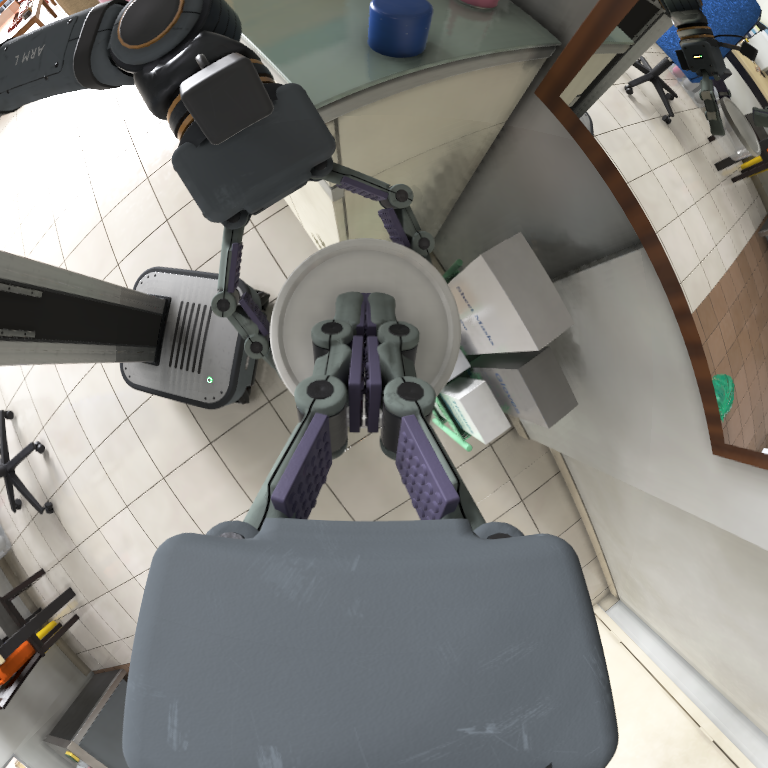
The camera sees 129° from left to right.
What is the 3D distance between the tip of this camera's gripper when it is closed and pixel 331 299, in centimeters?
5.1

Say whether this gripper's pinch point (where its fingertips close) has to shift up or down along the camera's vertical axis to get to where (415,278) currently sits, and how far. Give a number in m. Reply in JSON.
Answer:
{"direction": "up", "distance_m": 0.037}

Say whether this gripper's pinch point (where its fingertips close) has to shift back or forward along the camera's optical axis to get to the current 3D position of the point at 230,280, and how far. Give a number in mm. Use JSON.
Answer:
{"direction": "forward", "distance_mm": 32}

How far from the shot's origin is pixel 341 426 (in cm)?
9.8

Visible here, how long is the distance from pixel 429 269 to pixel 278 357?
95mm

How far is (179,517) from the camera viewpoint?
3.941 ft

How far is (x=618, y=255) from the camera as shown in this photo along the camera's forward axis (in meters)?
0.372

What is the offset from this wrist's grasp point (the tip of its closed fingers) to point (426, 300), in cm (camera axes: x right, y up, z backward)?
(3.1, 2.5, -4.3)

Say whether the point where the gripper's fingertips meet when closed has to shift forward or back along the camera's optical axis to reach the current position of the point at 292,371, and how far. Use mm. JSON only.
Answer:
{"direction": "forward", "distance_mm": 41}

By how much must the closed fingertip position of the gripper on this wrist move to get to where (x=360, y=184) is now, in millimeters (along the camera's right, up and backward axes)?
(-5, 90, -29)

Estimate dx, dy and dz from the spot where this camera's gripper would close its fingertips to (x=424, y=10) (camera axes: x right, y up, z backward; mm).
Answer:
(42, 294, -24)

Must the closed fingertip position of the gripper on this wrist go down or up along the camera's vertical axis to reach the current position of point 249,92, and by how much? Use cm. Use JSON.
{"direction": "up", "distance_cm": 6.8}

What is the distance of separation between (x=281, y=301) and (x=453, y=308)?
93 mm

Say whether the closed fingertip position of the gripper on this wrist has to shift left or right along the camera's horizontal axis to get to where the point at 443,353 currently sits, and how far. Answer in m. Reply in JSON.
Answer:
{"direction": "right", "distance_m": 0.040}

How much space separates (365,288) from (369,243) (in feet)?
0.083

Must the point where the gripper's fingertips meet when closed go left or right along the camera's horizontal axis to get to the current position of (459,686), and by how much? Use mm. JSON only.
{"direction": "right", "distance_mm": 18}

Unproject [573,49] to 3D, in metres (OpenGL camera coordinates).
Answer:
(0.189, 0.334, -0.184)

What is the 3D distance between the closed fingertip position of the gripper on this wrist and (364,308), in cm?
1.1

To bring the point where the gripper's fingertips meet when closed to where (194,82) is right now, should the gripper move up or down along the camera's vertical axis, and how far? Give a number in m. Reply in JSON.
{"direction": "up", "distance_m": 0.069}

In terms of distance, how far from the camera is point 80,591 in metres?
1.185
